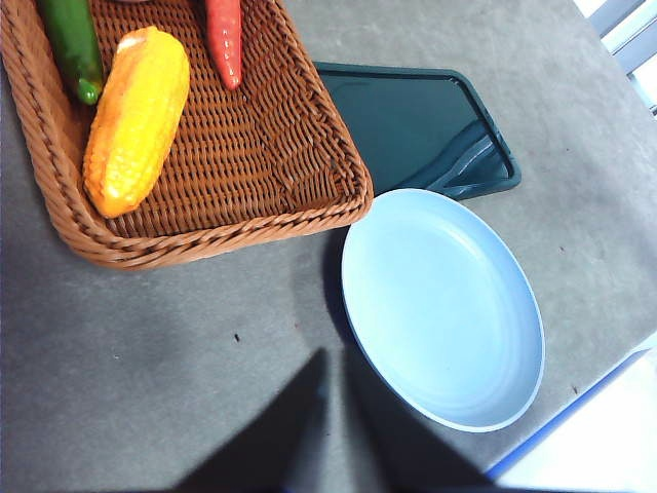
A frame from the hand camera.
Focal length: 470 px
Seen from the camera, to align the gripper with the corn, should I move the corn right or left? Right.
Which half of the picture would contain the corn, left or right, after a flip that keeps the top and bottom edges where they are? Right.
